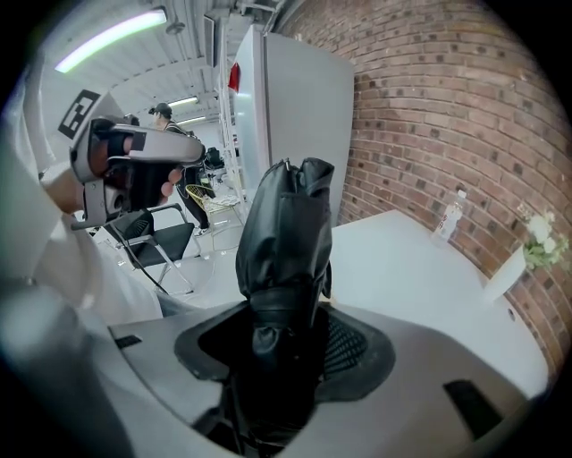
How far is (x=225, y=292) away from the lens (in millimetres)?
1033

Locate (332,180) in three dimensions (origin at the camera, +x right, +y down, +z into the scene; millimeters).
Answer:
(280, -316, 740)

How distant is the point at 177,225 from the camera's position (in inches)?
41.92

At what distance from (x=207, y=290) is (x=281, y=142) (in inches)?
47.71

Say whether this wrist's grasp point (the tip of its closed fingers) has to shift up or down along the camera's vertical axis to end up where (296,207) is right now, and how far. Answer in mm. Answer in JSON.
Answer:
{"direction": "up", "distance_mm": 69}

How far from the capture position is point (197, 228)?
171.7 centimetres

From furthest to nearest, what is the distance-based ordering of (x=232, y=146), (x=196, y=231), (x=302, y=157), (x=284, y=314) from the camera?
(x=196, y=231)
(x=232, y=146)
(x=302, y=157)
(x=284, y=314)

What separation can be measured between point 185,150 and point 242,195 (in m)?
1.122

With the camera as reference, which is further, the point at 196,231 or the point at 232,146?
the point at 196,231

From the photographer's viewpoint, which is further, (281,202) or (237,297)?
(237,297)

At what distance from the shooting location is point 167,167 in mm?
117

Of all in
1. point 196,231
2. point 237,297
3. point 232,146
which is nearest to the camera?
point 232,146

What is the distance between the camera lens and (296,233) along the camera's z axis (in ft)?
0.270

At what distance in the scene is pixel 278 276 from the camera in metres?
0.084

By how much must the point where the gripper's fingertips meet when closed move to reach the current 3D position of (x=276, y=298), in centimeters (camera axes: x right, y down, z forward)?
(0.2, -1.2, -2.5)

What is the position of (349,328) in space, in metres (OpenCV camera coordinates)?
(0.036, 0.053, 0.063)

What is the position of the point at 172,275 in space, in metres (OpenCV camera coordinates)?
(-1.158, 0.418, 1.121)

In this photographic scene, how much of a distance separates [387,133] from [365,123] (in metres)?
0.153

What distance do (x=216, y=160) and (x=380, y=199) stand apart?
4774mm

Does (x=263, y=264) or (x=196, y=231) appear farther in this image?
(x=196, y=231)

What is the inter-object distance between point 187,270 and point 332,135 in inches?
64.10

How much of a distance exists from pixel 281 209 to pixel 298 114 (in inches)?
24.31

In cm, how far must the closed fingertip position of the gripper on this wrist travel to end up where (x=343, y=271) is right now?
27.2

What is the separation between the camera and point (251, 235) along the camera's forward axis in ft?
0.300

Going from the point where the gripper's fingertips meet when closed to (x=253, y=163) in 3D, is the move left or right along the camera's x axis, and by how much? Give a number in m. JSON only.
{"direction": "left", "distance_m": 0.142}

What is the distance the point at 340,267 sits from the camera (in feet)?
1.100

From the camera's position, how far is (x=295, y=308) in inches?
3.21
